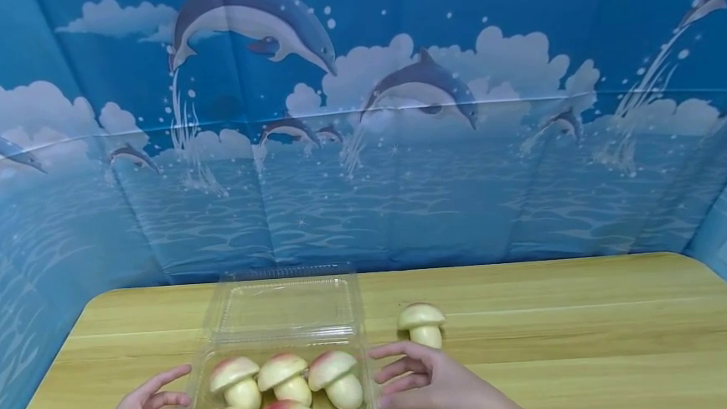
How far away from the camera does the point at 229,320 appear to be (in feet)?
1.924

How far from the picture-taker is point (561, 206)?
2.154 ft

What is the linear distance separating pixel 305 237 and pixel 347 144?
197 millimetres

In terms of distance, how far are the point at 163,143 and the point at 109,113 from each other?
7.7 centimetres

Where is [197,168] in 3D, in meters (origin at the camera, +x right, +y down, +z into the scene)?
(-0.241, -0.059, 0.559)

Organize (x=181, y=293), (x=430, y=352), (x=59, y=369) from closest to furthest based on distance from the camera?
1. (x=430, y=352)
2. (x=59, y=369)
3. (x=181, y=293)

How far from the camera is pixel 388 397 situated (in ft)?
1.230

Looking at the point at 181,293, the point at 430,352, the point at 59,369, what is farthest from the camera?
the point at 181,293

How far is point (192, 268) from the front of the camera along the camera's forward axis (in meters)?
0.667

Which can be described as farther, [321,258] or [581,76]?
[321,258]

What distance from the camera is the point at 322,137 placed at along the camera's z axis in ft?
1.822

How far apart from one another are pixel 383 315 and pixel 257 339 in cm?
19.2

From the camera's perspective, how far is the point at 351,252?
687 millimetres

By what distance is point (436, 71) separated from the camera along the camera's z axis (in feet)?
1.709

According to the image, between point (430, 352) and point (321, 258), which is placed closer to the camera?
point (430, 352)

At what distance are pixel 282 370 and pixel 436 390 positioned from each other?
0.192 metres

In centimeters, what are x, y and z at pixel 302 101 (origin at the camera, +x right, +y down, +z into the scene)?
(-7.9, -14.7, 51.8)

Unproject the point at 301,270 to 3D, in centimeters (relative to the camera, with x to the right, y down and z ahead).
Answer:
(-11.2, 13.2, 70.3)

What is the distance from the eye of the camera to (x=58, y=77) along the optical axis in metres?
0.447

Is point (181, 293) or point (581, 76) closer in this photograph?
point (581, 76)

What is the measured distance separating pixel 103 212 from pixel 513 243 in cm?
65.8

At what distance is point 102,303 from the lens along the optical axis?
0.624 meters

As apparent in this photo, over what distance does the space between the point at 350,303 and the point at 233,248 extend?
0.757ft
